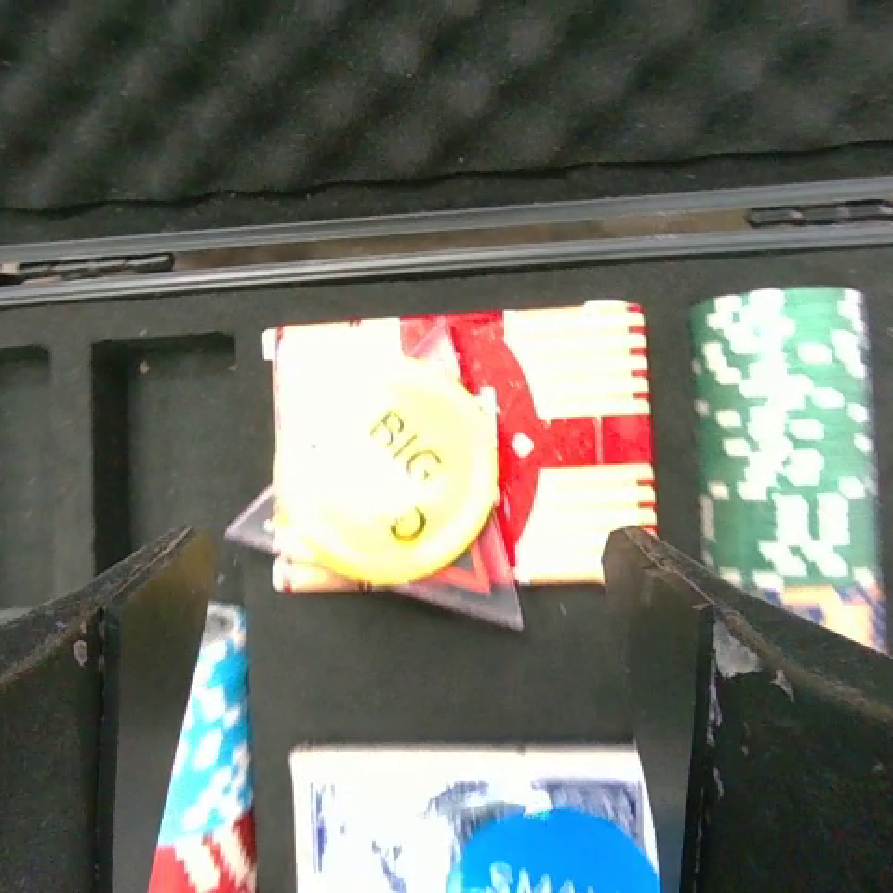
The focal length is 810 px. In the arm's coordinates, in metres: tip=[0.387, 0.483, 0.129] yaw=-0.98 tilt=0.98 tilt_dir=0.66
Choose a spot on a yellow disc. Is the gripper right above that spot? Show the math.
Yellow disc: pixel (391, 473)
Going straight down, the gripper lands at: (422, 539)
Gap right in the image ≈ -0.007 m
Gap up in the image ≈ 0.014 m
Image right, in the arm's axes = (cos(yaw), sin(yaw)) = (cos(-0.98), sin(-0.98)) = (0.557, -0.830)
Image up, in the arm's axes = (-sin(yaw), cos(yaw)) = (0.830, 0.557)
Move = gap right × image right + gap up × image up = -0.007 × (0.557, -0.830) + 0.014 × (0.830, 0.557) = (0.008, 0.014) m
Target = tip + move = (0.387, 0.483) + (0.008, 0.014) = (0.395, 0.497) m
Distance to move = √(0.008² + 0.014²) = 0.016 m
Lined up (within 0.02 m)? 0.016 < 0.02, so yes
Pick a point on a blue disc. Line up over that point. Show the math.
Blue disc: pixel (560, 847)
Going straight down, the gripper lands at: (422, 539)
Gap right in the image ≈ 0.030 m
Gap up in the image ≈ -0.068 m
Image right, in the arm's axes = (cos(yaw), sin(yaw)) = (cos(-0.98), sin(-0.98)) = (0.557, -0.830)
Image up, in the arm's axes = (-sin(yaw), cos(yaw)) = (0.830, 0.557)
Move = gap right × image right + gap up × image up = 0.030 × (0.557, -0.830) + (-0.068) × (0.830, 0.557) = (-0.040, -0.063) m
Target = tip + move = (0.387, 0.483) + (-0.040, -0.063) = (0.347, 0.420) m
Distance to move = √((-0.040)² + (-0.063)²) = 0.075 m
Lined up already (within 0.02 m)? 0.075 ≥ 0.02, so no
